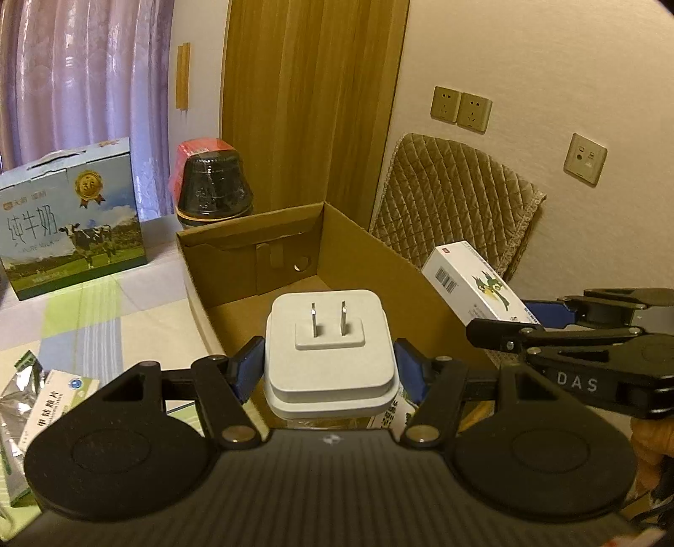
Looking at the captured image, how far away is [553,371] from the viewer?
0.105 metres

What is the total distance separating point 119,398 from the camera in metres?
0.069

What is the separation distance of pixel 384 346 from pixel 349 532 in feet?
0.320

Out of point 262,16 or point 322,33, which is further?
point 322,33

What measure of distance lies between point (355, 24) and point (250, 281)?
68.1 centimetres

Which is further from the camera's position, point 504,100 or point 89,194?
point 504,100

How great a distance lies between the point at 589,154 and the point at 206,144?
2.455 ft

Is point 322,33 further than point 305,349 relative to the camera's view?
Yes

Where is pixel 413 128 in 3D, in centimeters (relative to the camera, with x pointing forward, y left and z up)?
(81.6, -23.2, 39.7)

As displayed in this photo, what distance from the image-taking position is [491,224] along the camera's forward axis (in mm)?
638

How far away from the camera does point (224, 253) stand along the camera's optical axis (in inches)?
15.27

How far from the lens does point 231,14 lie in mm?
455

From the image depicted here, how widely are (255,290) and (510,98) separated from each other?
26.80 inches

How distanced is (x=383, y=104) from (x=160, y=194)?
3.537ft

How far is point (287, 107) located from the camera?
2.161 ft

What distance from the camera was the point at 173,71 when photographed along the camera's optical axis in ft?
2.966

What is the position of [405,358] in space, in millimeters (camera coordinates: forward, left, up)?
(123, -30, -37)

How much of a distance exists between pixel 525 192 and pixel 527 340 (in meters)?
0.555

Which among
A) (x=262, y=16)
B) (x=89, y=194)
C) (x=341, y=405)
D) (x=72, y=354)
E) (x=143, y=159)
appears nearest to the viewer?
(x=341, y=405)

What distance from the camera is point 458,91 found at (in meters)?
0.663

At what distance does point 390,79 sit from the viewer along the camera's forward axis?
0.778 meters

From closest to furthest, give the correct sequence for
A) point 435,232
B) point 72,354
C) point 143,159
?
point 72,354 < point 435,232 < point 143,159

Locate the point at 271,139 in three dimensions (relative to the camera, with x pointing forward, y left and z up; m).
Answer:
(0.683, 0.141, 0.302)
